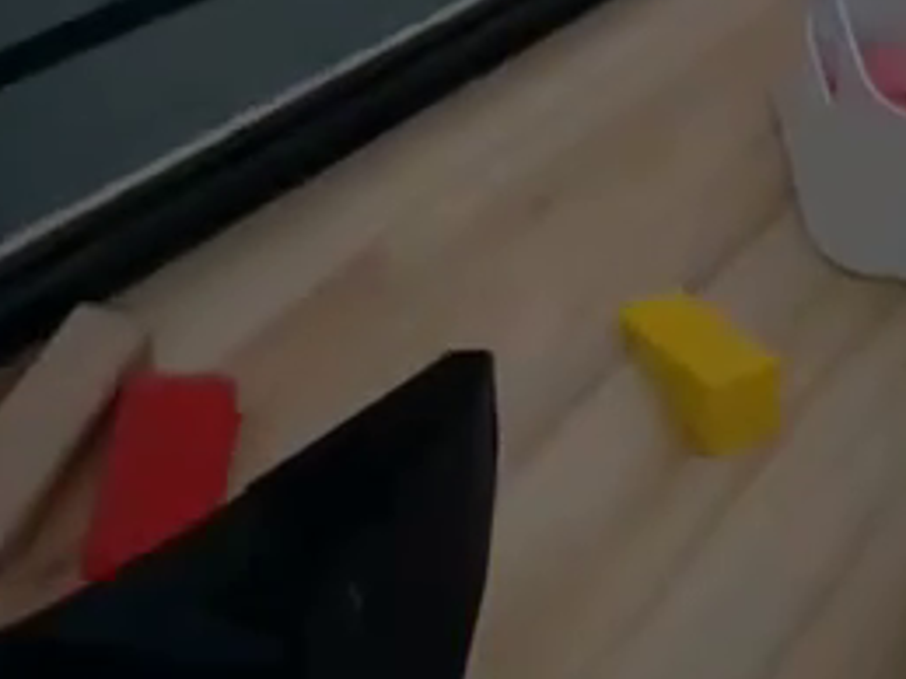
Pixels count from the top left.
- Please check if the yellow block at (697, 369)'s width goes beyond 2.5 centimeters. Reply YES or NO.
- YES.
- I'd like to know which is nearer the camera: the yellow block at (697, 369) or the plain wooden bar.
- Closer: the plain wooden bar
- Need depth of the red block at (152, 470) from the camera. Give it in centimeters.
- The depth is 30 centimeters.
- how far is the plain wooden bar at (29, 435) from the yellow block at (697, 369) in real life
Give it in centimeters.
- I'd say 19 centimeters.
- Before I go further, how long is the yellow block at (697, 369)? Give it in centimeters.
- It measures roughly 6 centimeters.
